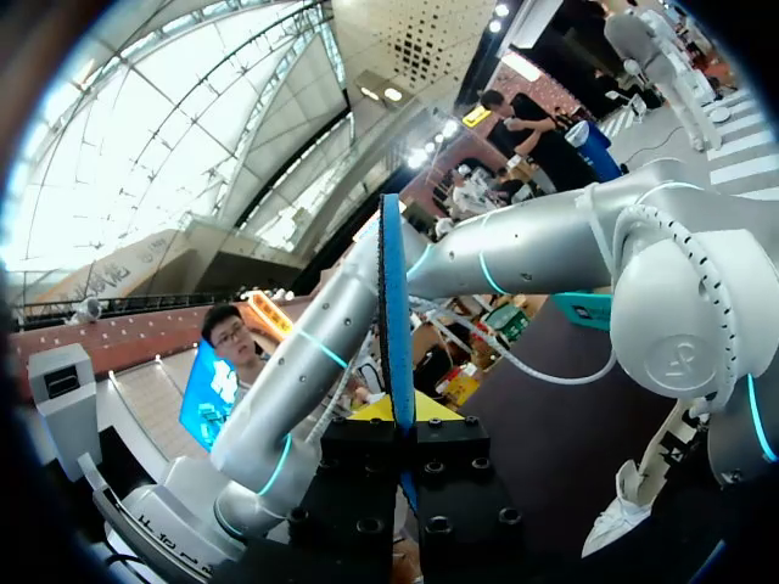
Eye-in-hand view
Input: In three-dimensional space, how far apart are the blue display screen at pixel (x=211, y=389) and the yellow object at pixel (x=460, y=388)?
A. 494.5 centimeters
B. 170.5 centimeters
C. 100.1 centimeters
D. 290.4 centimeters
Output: B
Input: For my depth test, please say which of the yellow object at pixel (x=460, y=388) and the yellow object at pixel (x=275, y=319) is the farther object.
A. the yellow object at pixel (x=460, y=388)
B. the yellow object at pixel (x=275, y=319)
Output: B
